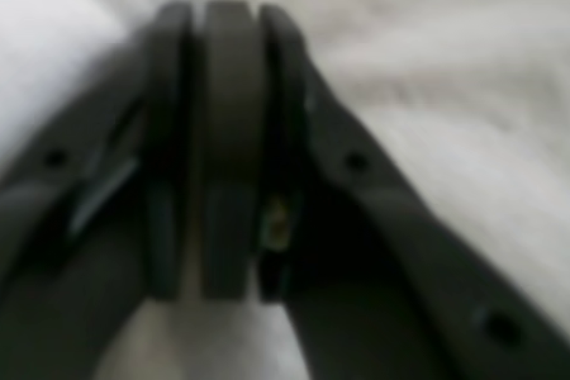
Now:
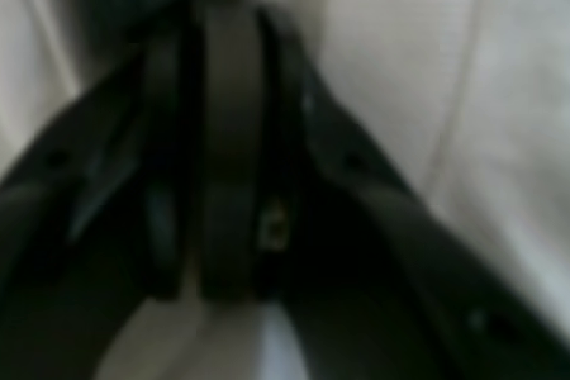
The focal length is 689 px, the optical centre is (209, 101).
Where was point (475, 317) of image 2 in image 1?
on the gripper
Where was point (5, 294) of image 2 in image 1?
on the gripper
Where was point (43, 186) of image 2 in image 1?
on the gripper
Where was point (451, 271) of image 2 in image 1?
on the gripper
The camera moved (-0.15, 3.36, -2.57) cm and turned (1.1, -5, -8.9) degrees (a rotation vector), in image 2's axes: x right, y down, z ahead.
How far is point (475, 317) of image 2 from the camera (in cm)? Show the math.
In image 1: it moves with the camera, so can't triangulate
Depth by eye ≈ 6.3 cm
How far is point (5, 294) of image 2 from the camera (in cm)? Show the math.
In image 1: it moves with the camera, so can't triangulate
Depth by eye ≈ 6.7 cm
